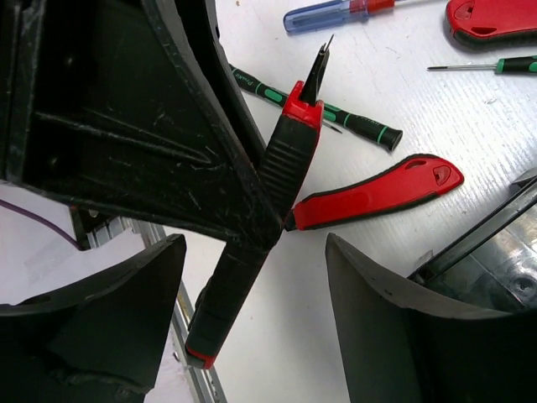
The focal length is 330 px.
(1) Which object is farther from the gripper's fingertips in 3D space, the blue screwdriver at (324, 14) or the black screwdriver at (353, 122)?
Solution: blue screwdriver
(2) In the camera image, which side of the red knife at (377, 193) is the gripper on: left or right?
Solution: left
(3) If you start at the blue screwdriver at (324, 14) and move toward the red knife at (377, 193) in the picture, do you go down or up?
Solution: down
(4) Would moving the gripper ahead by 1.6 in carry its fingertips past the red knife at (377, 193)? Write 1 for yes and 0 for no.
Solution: 0
